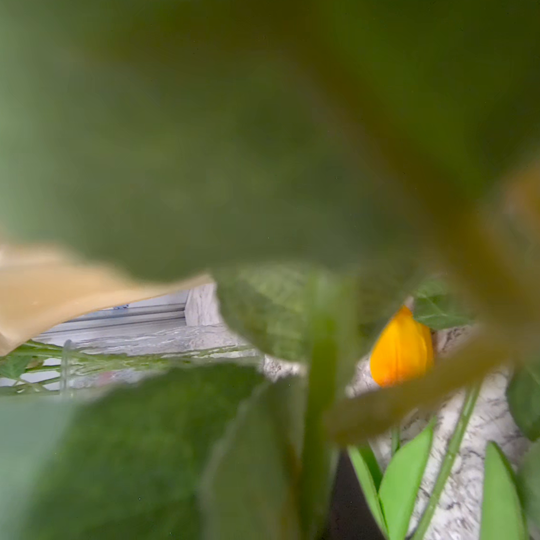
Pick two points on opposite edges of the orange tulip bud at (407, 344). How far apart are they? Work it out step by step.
Physical size ~ 4.1 cm
Opposite edges: (375, 381), (426, 325)
Size in the image = sqrt((426 - 375)**2 + (381 - 325)**2) = 76 px
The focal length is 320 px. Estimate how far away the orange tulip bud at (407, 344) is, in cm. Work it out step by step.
Depth = focal length * physical size / size in the image = 320 * 4.1 / 76 = 17.3 cm
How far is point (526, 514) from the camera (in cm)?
11.7
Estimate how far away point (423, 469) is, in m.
0.179
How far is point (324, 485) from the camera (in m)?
0.065
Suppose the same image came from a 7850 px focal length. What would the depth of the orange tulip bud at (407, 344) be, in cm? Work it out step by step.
Depth = focal length * physical size / size in the image = 7850 * 4.1 / 76 = 423.5 cm
